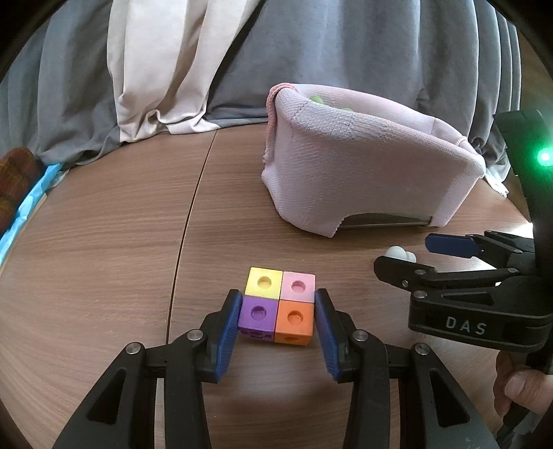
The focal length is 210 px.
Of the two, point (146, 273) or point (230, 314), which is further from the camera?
point (146, 273)

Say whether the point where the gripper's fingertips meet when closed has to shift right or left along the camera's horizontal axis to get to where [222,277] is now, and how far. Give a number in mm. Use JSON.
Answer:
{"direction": "left", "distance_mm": 39}

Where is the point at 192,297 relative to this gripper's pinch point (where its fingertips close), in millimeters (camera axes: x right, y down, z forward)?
(-58, 5, 7)

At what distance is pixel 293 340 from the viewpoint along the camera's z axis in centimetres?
10.8

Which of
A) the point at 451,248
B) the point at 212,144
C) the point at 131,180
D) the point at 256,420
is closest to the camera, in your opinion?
the point at 256,420

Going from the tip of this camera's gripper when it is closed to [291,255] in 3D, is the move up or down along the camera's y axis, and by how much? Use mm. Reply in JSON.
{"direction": "up", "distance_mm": 22}

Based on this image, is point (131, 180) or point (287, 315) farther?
point (131, 180)

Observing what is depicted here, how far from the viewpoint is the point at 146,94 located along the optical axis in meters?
0.26

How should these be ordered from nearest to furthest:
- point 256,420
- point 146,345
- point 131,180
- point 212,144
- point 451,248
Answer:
1. point 256,420
2. point 146,345
3. point 451,248
4. point 131,180
5. point 212,144

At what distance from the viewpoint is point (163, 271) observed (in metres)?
0.15

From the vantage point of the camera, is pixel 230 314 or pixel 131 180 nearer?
pixel 230 314

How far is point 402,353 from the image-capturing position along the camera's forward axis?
66mm

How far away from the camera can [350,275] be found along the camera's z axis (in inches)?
6.27

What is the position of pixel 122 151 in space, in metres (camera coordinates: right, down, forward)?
(-0.318, -0.184, 0.327)

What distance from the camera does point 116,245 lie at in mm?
163

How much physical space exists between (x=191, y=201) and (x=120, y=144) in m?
0.33

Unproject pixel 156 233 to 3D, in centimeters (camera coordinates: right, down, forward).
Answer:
(-11.2, -0.6, 17.7)

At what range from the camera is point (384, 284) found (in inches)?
6.05

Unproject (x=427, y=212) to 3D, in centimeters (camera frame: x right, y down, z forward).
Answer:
(15.2, -2.8, 17.6)

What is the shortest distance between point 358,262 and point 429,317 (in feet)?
0.32

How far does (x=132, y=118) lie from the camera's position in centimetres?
30.4

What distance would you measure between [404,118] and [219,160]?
264mm

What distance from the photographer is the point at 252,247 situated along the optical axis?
0.17 metres

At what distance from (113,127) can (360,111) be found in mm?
473

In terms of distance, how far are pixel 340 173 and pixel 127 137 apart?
0.45m

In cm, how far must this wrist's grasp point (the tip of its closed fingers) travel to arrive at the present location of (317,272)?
4.4

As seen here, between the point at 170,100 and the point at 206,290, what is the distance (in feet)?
1.42
